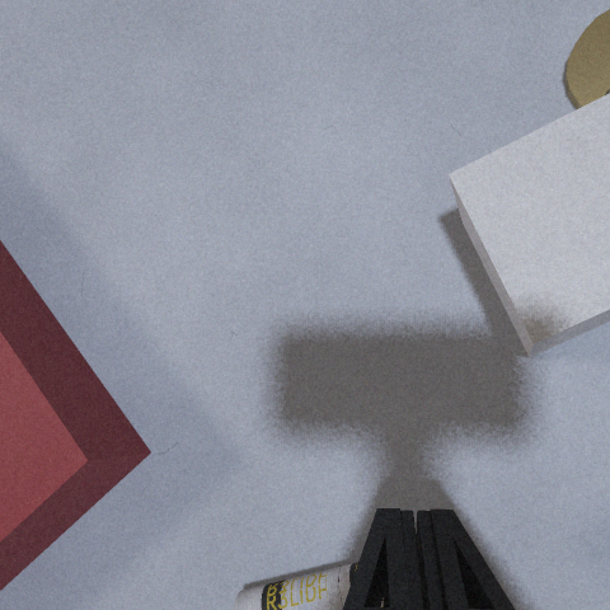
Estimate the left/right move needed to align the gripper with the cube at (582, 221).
2.9 centimetres right
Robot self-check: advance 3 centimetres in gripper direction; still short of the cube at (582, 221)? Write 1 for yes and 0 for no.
0
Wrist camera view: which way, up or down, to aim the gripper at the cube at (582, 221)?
up
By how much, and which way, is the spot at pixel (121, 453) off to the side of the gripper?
6.2 centimetres left
